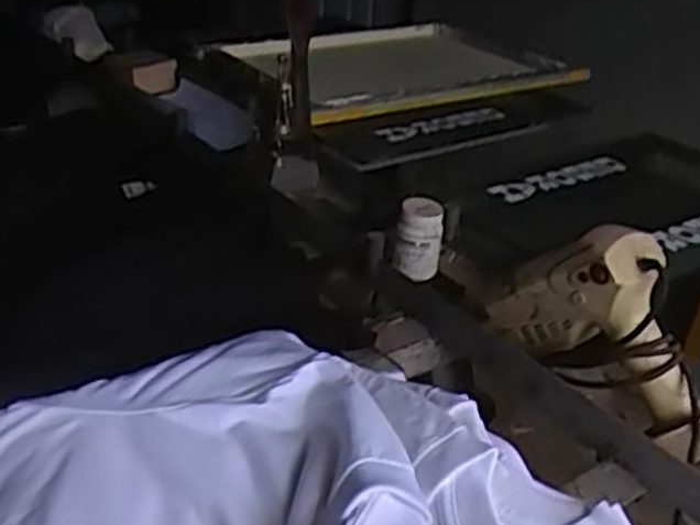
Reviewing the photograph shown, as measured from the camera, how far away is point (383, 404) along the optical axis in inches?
25.57

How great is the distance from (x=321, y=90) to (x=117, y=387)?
1510 mm

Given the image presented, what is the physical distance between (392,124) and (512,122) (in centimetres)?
28.6

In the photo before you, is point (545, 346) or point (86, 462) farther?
point (545, 346)

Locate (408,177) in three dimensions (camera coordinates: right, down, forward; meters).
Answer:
(0.129, -0.186, 1.894)

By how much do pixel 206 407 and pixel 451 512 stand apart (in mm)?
202

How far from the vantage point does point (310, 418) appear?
2.061 ft

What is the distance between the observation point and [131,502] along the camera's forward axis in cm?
57.3

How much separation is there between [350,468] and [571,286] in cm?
47.5

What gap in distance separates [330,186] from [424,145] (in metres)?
0.388

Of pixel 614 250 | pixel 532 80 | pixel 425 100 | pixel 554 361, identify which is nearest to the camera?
pixel 614 250

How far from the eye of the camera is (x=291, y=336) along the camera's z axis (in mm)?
722

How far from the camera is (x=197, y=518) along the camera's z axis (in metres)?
0.566

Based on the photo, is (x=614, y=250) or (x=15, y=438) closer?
(x=15, y=438)

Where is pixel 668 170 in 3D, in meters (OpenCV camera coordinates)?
(0.635, -0.184, 1.730)

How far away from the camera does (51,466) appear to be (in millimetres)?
593

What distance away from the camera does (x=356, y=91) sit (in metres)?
2.149

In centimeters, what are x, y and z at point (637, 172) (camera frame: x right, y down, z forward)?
(57.9, -18.2, 174.6)

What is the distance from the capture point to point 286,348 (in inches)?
27.59

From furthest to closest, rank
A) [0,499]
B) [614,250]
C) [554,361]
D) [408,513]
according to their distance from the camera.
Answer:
[554,361]
[614,250]
[0,499]
[408,513]

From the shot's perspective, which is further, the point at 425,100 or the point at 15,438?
the point at 425,100

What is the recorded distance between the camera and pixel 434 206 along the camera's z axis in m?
1.212

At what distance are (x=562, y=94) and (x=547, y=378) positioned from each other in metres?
1.266
